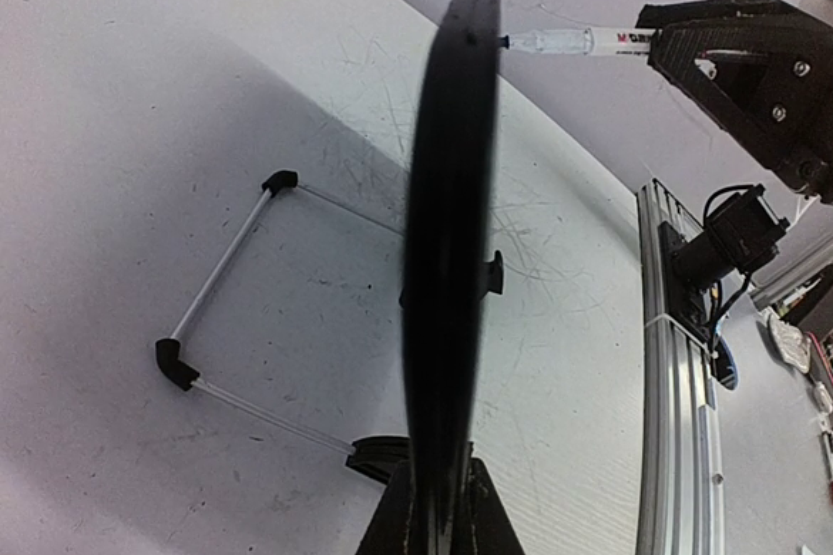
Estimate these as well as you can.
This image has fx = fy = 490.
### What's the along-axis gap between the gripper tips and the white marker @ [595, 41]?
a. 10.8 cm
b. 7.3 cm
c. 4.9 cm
a

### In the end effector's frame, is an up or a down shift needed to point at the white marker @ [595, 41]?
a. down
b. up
b

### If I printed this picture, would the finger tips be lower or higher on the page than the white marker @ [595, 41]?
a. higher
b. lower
b

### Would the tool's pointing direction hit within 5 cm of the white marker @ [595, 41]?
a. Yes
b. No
b

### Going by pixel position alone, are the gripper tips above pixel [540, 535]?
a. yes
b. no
a

